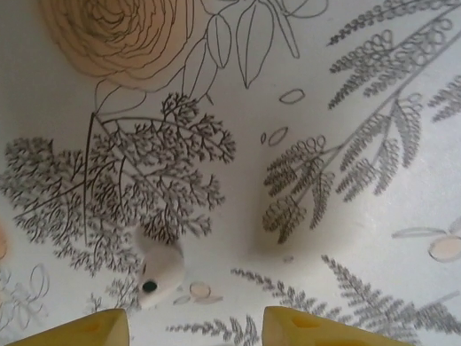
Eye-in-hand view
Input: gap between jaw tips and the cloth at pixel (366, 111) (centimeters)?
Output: 6.8
